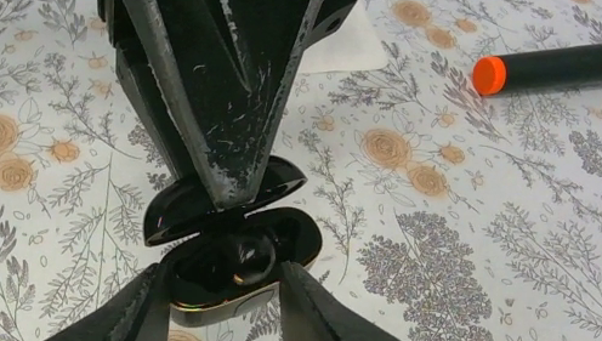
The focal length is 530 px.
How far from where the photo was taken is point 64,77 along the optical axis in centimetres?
40.5

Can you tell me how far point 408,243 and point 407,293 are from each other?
0.039 m

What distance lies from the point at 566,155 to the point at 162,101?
0.405 m

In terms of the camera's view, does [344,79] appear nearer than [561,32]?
Yes

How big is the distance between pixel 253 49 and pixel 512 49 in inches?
18.00

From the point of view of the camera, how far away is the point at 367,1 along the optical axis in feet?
1.796

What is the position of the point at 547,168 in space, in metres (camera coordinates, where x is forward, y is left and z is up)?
(0.466, -0.201, 0.001)

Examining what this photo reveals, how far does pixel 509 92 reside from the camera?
50.0 cm

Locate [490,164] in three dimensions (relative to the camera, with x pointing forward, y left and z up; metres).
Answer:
(0.454, -0.152, 0.004)

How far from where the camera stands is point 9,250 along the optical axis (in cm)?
31.2

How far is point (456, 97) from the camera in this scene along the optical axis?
49.2cm

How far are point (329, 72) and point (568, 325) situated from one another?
267 millimetres

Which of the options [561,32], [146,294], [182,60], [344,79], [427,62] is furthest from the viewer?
[561,32]

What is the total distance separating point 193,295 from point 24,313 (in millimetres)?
204

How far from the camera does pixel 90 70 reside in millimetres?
414

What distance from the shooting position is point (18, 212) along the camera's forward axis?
32.8 centimetres

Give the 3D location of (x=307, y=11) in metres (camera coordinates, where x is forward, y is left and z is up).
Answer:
(0.162, -0.001, 0.047)

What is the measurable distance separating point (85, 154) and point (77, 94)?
0.198ft

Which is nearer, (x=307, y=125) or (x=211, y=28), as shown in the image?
(x=211, y=28)

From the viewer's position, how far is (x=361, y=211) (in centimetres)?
39.5

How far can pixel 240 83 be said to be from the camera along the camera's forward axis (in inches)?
6.03

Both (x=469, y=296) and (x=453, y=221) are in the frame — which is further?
(x=453, y=221)

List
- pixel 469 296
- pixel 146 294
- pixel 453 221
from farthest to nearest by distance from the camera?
pixel 453 221, pixel 469 296, pixel 146 294
